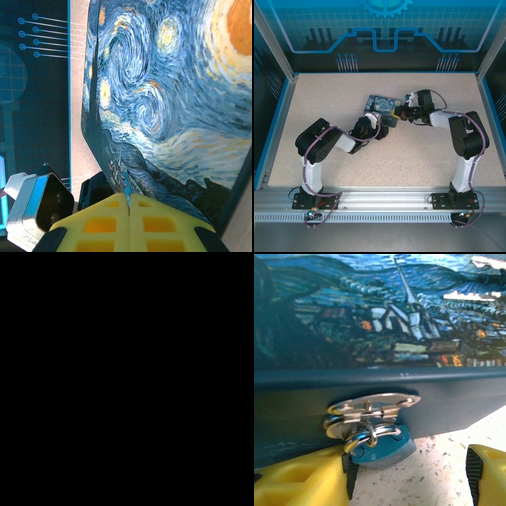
**How far forward must the end effector still travel before its fingertips come level with the key @ (484, 295)? A rough figure will do. Tell me briefly.**
Roughly 1 centimetre ahead of the tips.

**On the wrist camera, does the arm need to shift up or down to be pointed dead at the padlock @ (382, 447)? Answer in a sentence.**
Go up.

**How much do the fingers need to go left or right to get in line with the silvery hasp @ (372, 406)? A rough figure will do. Answer in a sentence.**
It comes to 1 centimetre to the left.

